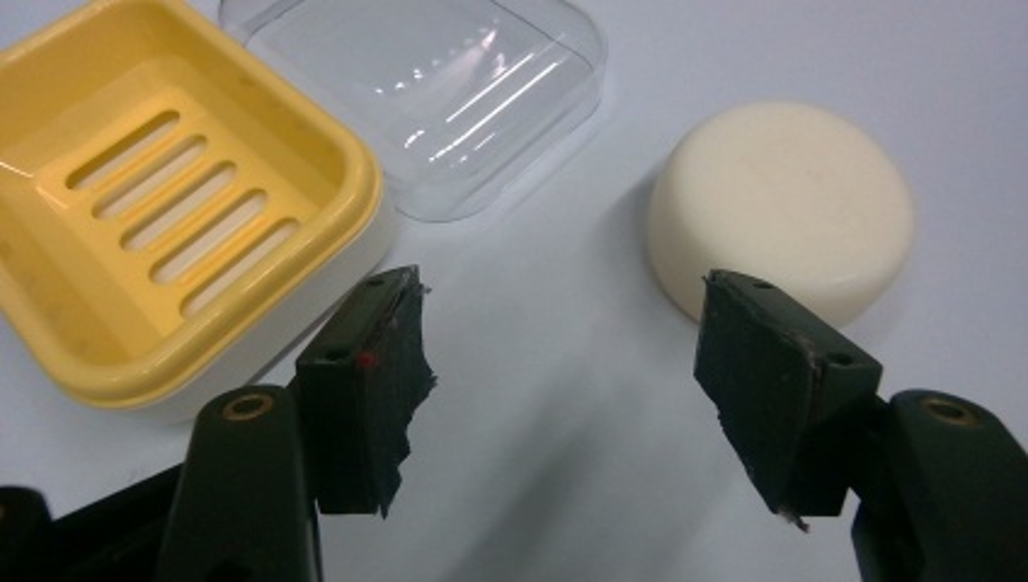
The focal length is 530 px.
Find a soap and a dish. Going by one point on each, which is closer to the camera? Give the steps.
Soap: pixel (784, 212), depth ≈ 12.9 cm
Dish: pixel (158, 229), depth ≈ 16.6 cm
Compare the depths: 12.9 < 16.6
Answer: soap
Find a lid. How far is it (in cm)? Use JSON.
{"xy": [423, 83], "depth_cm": 20.0}
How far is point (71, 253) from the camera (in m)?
0.160
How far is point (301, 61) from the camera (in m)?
0.209
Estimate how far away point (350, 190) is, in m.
0.136
